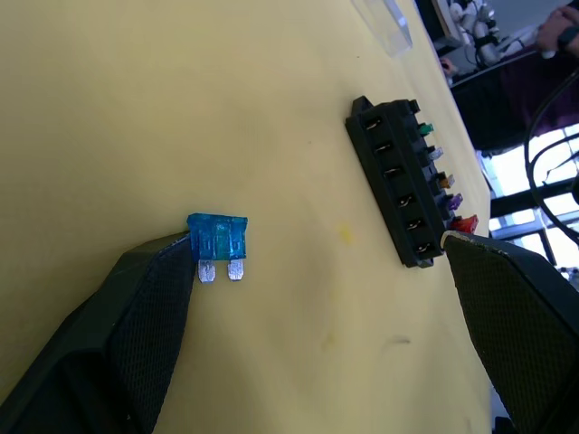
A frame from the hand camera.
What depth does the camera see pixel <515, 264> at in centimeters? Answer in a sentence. The range from the camera to pixel <515, 264> is 7.0 cm.
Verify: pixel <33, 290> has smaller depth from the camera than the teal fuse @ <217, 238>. Yes
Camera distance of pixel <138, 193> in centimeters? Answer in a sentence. Pixel <138, 193> has a depth from the camera of 8.4 cm.
